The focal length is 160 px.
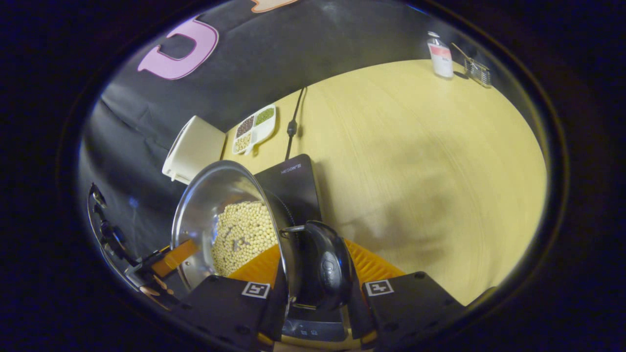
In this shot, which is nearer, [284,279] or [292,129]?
[284,279]

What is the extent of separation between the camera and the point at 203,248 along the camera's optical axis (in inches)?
8.67

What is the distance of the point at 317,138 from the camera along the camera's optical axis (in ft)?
0.879

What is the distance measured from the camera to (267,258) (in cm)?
10.3

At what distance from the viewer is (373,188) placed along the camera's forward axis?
0.181m

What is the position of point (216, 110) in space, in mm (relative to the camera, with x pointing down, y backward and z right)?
(-276, -425, -340)

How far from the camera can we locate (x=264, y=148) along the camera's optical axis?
33.1 cm

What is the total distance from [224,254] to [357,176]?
0.254 metres

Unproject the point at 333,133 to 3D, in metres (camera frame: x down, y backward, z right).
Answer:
(-0.089, -0.254, 0.033)

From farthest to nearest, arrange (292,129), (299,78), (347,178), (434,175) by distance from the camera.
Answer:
(299,78)
(292,129)
(347,178)
(434,175)

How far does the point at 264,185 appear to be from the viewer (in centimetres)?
22.9

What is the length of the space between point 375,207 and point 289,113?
0.320 metres

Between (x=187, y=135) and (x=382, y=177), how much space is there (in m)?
0.482

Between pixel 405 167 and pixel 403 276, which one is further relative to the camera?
pixel 405 167

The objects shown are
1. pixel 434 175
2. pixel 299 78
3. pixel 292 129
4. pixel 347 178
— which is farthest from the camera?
pixel 299 78

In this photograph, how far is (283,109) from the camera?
37.9 centimetres

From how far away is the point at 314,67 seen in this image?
353 millimetres

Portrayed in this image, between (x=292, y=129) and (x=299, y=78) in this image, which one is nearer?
(x=292, y=129)

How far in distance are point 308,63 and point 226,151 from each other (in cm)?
39.8

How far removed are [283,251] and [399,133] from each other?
0.717 feet

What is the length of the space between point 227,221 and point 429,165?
0.311 meters

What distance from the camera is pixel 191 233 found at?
21.7 cm

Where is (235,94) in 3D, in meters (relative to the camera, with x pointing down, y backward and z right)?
(-0.310, -0.388, -0.249)
